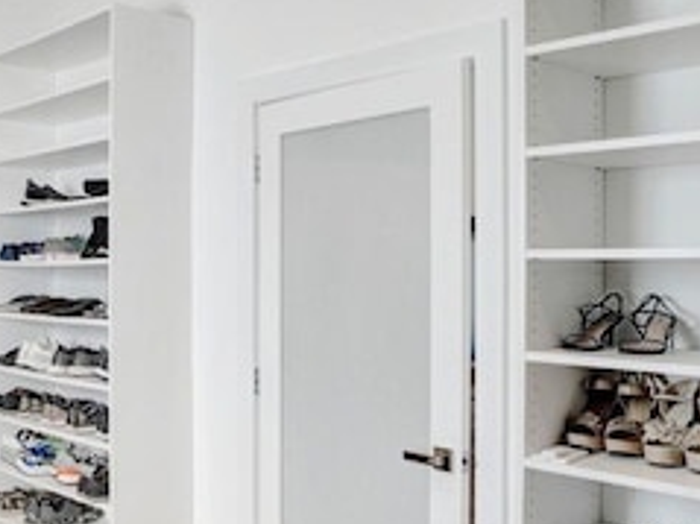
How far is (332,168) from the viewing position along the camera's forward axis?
2900 mm

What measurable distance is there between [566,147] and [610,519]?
933 mm

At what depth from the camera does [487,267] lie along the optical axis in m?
2.49

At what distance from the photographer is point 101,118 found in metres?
3.94

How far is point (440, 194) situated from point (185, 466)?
1.58 metres

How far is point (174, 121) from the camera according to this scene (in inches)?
133

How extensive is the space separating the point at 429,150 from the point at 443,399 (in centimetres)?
72

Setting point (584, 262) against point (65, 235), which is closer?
point (584, 262)

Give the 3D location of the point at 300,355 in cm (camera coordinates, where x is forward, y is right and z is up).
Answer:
(300, -18, -32)

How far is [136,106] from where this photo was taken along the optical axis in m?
3.26

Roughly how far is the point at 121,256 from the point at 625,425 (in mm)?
1933

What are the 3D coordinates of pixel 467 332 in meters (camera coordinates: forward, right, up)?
(2.51, 0.31, -0.20)

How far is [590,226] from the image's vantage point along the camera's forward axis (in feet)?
7.11

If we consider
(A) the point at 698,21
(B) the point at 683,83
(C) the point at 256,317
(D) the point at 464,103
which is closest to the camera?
(A) the point at 698,21

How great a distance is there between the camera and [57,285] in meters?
4.15

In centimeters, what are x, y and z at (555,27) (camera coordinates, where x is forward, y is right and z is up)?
(204, 45, 52)

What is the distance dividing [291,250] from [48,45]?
154 centimetres

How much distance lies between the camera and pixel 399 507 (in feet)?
8.81

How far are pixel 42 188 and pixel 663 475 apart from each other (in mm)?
2942

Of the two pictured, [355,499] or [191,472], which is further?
[191,472]

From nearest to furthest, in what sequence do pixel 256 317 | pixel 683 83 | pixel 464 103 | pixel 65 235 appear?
pixel 683 83, pixel 464 103, pixel 256 317, pixel 65 235

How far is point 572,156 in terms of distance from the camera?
6.58 feet
